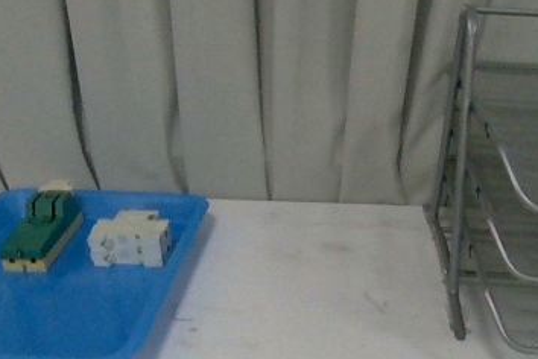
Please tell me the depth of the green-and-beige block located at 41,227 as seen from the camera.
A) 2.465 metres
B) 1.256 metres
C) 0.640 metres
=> C
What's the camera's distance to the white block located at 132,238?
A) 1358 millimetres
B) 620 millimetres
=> B
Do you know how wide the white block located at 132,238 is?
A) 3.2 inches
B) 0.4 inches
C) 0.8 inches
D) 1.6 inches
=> A
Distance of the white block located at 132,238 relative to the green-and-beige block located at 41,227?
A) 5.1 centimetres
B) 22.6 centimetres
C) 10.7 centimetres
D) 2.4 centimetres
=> C
